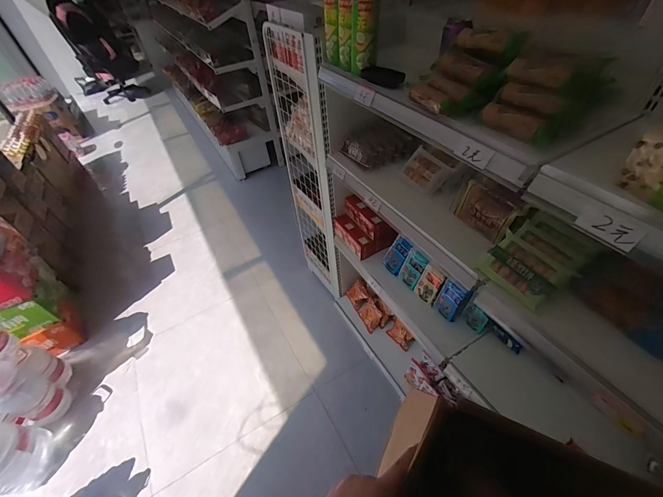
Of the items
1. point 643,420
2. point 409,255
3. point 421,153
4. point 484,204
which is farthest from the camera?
point 409,255

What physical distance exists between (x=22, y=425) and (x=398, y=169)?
6.377ft

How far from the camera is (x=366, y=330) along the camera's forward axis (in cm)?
167.1

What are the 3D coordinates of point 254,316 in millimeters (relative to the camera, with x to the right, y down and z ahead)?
(-469, 415, 1874)

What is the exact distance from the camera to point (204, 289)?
2005 millimetres

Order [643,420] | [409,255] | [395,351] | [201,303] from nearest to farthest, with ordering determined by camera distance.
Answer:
[643,420] < [409,255] < [395,351] < [201,303]

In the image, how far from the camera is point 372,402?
1.510m

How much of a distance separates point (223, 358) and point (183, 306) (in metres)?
0.461

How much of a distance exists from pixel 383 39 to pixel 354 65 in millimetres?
293

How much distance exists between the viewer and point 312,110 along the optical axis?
109.8cm

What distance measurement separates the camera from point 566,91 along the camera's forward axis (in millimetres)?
491

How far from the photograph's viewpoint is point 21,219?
1.709m

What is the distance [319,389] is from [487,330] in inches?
36.42

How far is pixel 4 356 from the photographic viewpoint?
4.176 feet

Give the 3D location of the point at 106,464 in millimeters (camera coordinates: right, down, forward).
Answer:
(-1070, 1031, 1463)

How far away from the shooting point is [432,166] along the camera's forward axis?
3.033 feet

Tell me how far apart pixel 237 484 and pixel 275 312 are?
32.94 inches

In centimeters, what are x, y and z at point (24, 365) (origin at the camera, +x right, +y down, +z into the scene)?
(-137.4, 52.3, 137.6)

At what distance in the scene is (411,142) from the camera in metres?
1.064

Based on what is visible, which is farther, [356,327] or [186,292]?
[186,292]

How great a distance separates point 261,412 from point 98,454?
77.7 cm

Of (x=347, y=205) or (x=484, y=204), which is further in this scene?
(x=347, y=205)
